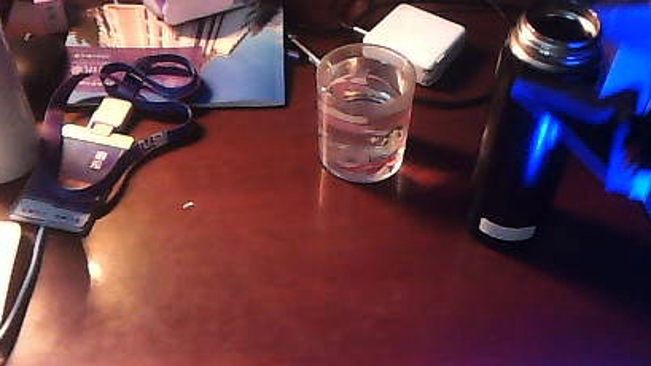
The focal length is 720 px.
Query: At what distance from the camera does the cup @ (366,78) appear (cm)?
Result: 58.6 centimetres.
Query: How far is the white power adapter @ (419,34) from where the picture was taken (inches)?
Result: 28.2 inches.
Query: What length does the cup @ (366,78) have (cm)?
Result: 11.4 centimetres.
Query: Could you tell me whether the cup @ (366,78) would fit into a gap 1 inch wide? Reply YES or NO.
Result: NO.
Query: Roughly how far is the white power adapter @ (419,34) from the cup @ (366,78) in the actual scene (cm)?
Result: 15.2 centimetres.
